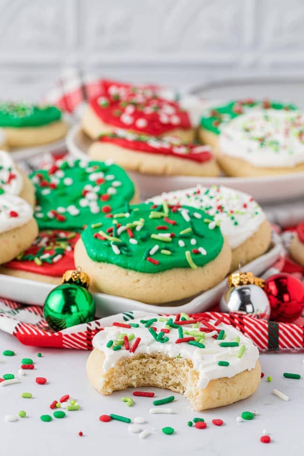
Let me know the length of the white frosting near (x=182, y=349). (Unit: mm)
73 mm
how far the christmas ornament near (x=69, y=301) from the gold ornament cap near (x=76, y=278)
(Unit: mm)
14 mm
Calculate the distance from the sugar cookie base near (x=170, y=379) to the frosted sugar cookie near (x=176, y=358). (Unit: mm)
10 mm
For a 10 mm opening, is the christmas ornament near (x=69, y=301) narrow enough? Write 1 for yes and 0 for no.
0
